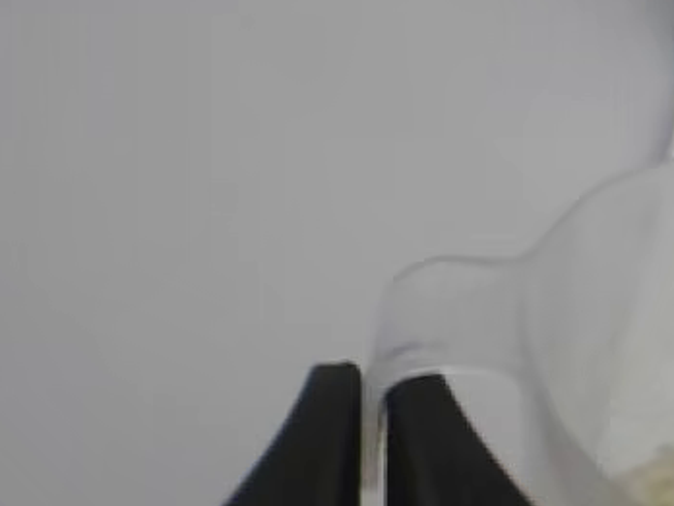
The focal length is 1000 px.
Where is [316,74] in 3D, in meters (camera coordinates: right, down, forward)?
(-0.012, -0.108, 0.602)

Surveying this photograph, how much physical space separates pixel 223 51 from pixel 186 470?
0.777ft

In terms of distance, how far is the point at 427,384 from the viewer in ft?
0.362

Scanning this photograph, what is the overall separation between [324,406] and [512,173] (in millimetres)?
558

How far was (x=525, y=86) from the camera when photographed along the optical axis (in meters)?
0.679

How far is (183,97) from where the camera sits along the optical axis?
21.87 inches

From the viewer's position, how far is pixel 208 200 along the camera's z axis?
542mm

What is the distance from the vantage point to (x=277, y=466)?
96mm

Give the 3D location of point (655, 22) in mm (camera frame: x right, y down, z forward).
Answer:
(248, -179, 764)

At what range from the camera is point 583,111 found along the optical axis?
698 mm

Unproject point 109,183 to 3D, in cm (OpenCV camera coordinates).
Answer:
(-11.7, -3.6, 52.1)

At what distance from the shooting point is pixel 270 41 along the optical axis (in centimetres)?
59.3

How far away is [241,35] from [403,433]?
1.674 feet

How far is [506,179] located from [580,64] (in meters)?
0.127

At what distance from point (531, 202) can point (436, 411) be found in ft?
1.827

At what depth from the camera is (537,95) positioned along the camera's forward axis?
0.681 m

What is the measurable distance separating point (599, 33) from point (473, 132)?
0.526 feet

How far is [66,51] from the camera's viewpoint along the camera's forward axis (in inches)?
20.99
